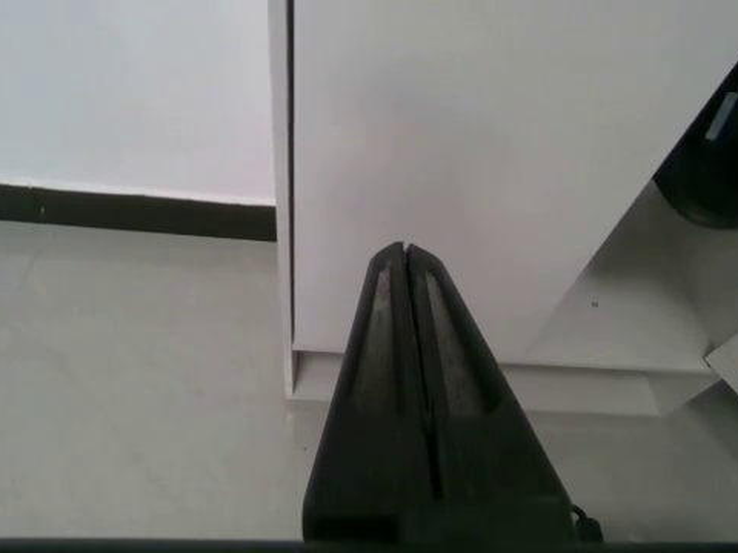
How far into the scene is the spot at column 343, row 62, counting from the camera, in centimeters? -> 24.7 centimeters.
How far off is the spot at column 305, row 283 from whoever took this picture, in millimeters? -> 379 millimeters.
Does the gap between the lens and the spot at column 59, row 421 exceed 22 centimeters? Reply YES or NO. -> YES.
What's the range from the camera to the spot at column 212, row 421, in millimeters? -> 521 millimeters.
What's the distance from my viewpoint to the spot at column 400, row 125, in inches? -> 10.8 inches.
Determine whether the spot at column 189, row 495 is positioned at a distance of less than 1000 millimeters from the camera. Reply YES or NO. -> YES.
